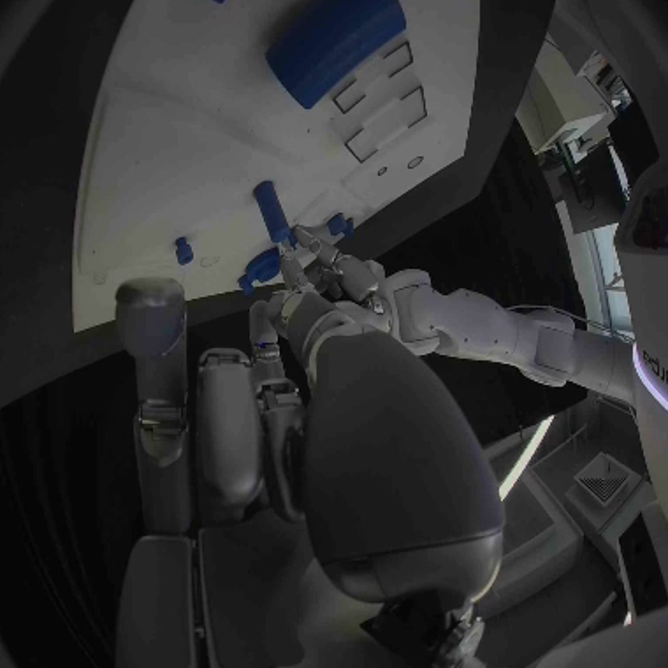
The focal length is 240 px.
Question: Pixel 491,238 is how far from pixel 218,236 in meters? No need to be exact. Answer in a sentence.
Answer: The distance separating pixel 218,236 and pixel 491,238 is roughly 1.38 m.

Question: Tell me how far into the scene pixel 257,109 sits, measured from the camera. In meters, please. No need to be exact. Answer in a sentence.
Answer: Seen from the camera, pixel 257,109 lies at a depth of 0.11 m.

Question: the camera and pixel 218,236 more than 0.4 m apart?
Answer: no

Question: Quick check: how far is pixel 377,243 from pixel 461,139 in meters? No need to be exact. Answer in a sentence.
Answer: The distance from pixel 377,243 to pixel 461,139 is 0.33 m.

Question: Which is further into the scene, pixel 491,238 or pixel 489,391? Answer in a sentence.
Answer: Of pixel 491,238 and pixel 489,391, the more distant from the viewpoint is pixel 489,391.

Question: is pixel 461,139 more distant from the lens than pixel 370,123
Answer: yes

